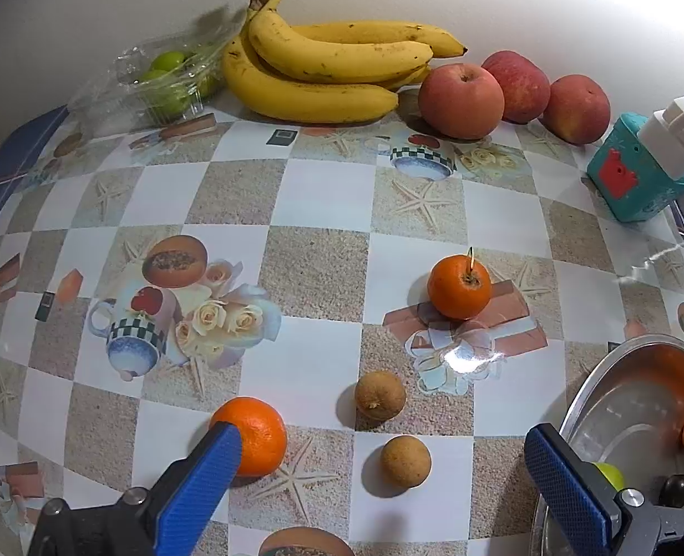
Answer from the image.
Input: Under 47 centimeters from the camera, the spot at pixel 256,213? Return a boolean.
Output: True
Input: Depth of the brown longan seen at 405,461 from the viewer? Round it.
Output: The camera is 14 centimeters from the brown longan seen at 405,461.
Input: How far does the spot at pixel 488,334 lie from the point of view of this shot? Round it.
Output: It's roughly 19 centimeters from the lens.
